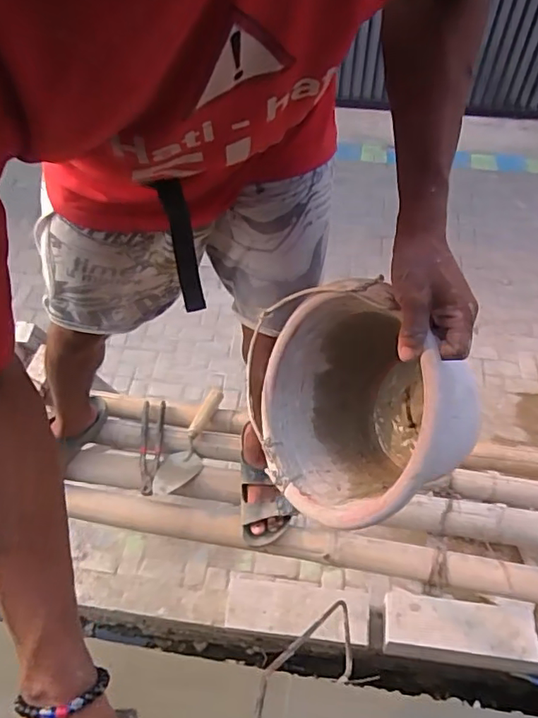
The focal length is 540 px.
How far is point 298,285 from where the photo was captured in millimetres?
662

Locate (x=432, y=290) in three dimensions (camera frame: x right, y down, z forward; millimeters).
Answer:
(139, -58, 460)

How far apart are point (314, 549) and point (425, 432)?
0.647 metres

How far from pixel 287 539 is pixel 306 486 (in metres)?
0.495

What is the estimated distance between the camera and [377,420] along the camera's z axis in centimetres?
70.1

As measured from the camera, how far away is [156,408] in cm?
120.9

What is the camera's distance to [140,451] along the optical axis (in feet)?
3.756

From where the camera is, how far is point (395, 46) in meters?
0.457

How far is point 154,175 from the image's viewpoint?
16.25 inches

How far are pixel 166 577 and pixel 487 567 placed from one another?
5.405ft

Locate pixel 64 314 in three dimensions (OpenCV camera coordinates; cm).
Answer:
(-27.8, -6.0, 73.6)

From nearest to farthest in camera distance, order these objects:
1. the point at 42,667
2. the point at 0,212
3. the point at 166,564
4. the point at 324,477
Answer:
the point at 0,212 < the point at 42,667 < the point at 324,477 < the point at 166,564

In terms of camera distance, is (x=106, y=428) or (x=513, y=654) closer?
(x=106, y=428)

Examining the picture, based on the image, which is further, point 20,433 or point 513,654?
point 513,654

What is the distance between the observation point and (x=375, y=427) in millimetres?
705

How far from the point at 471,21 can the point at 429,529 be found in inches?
35.22

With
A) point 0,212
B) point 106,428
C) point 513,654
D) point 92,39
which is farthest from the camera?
point 513,654

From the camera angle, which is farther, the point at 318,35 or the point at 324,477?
the point at 324,477

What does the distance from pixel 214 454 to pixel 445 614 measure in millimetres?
1477

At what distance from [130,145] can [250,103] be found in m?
0.083

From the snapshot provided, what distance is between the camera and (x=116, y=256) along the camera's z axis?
667 mm

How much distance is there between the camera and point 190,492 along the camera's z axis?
1.112 metres

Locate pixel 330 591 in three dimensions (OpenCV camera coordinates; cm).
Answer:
(26.0, 98.7, 230.0)
